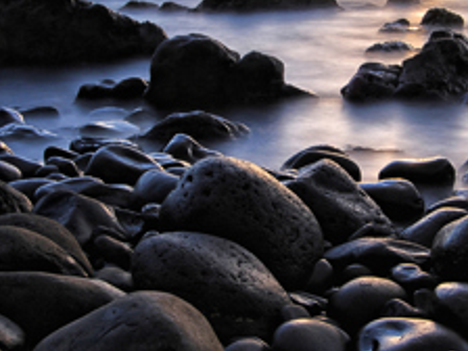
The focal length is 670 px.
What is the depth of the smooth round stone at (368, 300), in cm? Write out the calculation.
Edges: (333, 317), (393, 281)
Real size ≈ 27.4 cm
Apparent size = √((393 - 333)² + (317 - 281)²) = 70 px
Depth = focal length × real size / apparent size = 670 × 27.4 / 70 = 262.3 cm
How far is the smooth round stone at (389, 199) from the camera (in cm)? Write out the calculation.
Edges: (359, 184), (424, 212)
Real size ≈ 41.8 cm
Apparent size = √((424 - 359)² + (212 - 184)²) = 71 px
Depth = focal length × real size / apparent size = 670 × 41.8 / 71 = 394.5 cm
